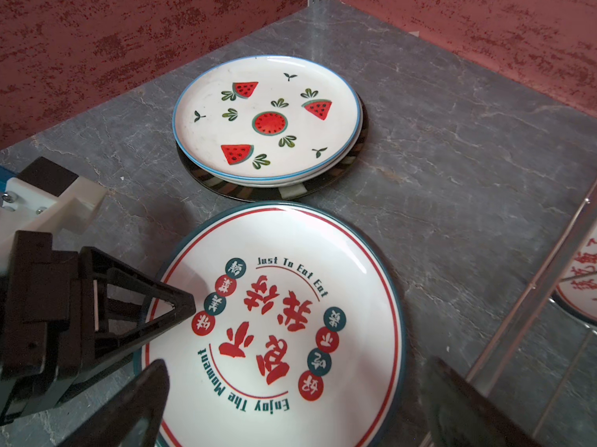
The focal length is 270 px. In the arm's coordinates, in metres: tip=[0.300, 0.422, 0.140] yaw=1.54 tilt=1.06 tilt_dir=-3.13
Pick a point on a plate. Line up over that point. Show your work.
Plate: at (268, 111)
Going straight down, the gripper lands at: (300, 396)
Error right in the picture ≈ -0.028 m
Error up in the picture ≈ 0.271 m
Picture right, in the arm's axes = (cos(yaw), sin(yaw)) = (cos(1.54), sin(1.54)) = (0.031, 1.000)
Picture up, in the arm's axes = (-sin(yaw), cos(yaw)) = (-1.000, 0.031)
Move = error right × picture right + error up × picture up = -0.028 × (0.031, 1.000) + 0.271 × (-1.000, 0.031) = (-0.272, -0.020) m
Goal = tip + move = (0.300, 0.422) + (-0.272, -0.020) = (0.028, 0.402) m
Distance to move = √((-0.272)² + (-0.020)²) = 0.273 m
Lined up before moving (within 0.02 m)? 0.273 ≥ 0.02, so no
